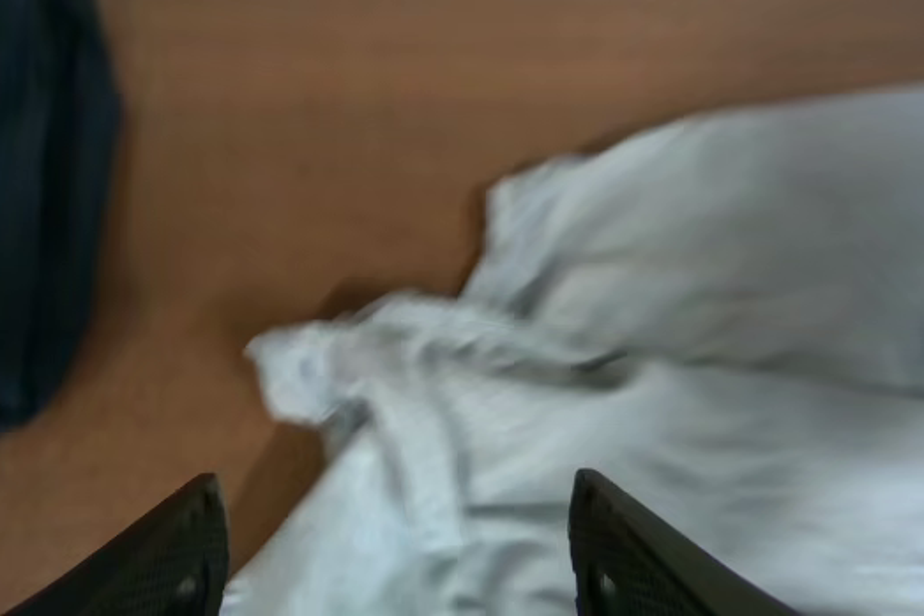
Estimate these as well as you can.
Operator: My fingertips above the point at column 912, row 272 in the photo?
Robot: No.
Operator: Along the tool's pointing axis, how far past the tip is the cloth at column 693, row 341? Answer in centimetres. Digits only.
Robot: 17.5
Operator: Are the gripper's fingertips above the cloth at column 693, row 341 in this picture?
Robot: No.
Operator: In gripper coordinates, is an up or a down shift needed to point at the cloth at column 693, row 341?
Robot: down
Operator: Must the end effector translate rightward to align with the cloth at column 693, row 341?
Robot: Yes.
